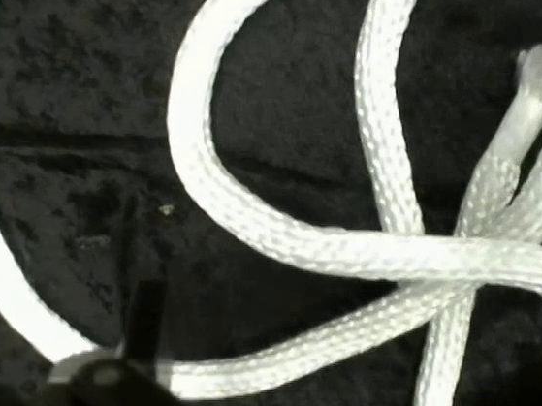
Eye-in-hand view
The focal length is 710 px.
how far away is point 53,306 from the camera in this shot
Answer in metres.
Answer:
0.255 m.
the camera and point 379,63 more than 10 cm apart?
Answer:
Yes.
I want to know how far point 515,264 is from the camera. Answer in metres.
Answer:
0.230 m.
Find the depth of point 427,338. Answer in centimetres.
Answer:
25.1 cm.
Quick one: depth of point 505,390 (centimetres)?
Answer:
25.5 cm.
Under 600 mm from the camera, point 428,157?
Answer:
Yes.
